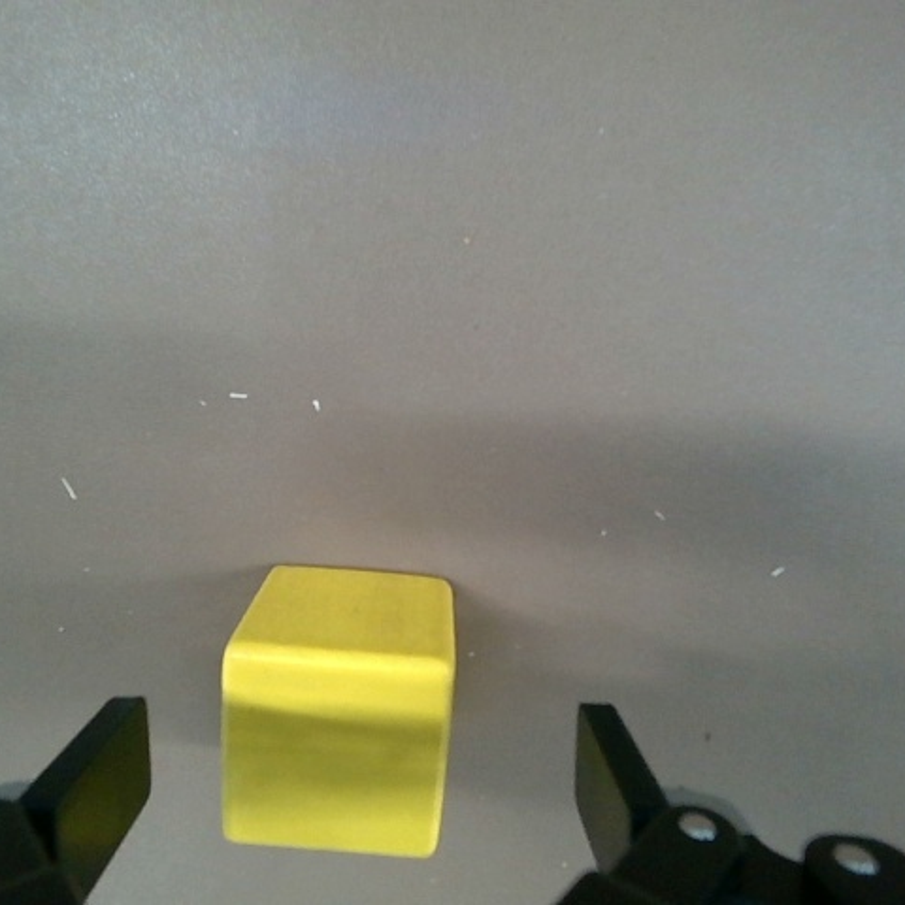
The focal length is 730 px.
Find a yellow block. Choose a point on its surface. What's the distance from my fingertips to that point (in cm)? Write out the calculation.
Where the fingertips would meet: pixel (369, 721), depth ≈ 16.4 cm
Yellow block: pixel (340, 655), depth ≈ 15.6 cm
Forward = object depth − fingertip depth = 15.6 − 16.4 = -0.8 cm
Right of the fingertips ≈ -0.6 cm
Down from the fingertips ≈ -1.7 cm
Distance = √(forward² + right² + down²) = √((-0.8)² + (-0.6)² + (-1.7)²) = 2.0 cm
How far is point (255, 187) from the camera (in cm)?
17.8
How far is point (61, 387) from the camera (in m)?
0.190
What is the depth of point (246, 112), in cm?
17.4
